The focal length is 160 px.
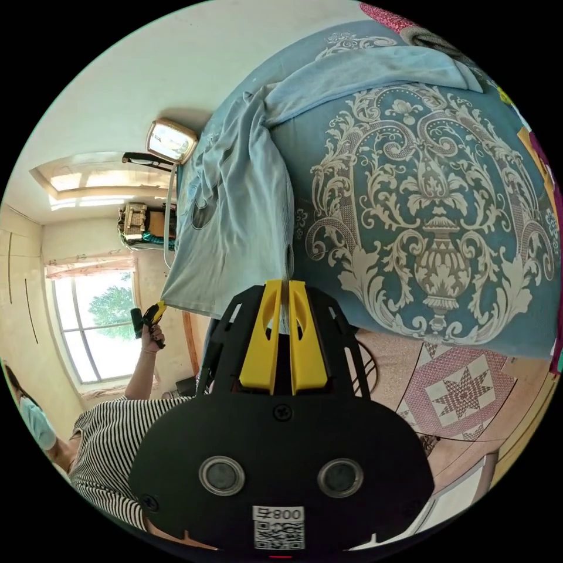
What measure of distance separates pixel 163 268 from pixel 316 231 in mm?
4067

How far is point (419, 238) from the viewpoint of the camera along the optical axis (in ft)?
0.615

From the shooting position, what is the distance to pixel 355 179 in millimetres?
246

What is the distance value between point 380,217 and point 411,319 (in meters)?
0.168

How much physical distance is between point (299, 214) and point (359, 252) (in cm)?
16.2

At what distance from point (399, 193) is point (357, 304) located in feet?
0.648

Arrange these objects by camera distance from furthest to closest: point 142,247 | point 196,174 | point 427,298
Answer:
1. point 142,247
2. point 196,174
3. point 427,298

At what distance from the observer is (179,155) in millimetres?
1027

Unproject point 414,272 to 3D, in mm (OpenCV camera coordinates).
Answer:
(190, -22, 198)

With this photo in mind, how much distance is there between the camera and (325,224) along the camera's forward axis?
0.303 metres

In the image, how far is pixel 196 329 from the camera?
3.561 m

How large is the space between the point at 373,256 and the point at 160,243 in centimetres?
352.8

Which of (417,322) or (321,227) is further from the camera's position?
(321,227)

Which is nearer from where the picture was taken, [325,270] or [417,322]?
[417,322]

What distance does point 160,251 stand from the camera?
305.8 centimetres

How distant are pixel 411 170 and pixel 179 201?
5.397ft

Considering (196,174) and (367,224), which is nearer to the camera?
(367,224)

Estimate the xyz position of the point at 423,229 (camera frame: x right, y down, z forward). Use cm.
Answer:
(20.3, -8.6, 18.2)

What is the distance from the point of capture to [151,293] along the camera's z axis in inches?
121.76

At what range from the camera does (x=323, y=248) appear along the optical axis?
0.310m

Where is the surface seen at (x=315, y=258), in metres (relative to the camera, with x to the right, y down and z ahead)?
(0.061, -0.058, 0.326)

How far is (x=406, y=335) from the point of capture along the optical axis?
22.7 cm

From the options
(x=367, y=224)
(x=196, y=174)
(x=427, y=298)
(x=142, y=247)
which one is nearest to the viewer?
(x=427, y=298)
